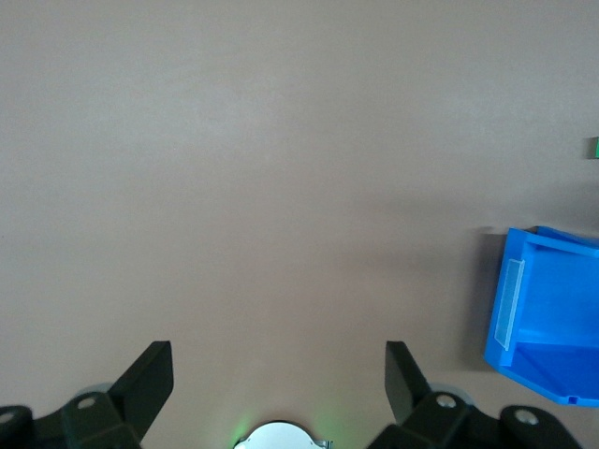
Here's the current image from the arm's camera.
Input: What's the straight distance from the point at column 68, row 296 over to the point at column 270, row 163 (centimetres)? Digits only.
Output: 46.6
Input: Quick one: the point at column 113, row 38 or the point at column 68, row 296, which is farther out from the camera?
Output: point at column 68, row 296
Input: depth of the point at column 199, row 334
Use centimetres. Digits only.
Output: 69.5
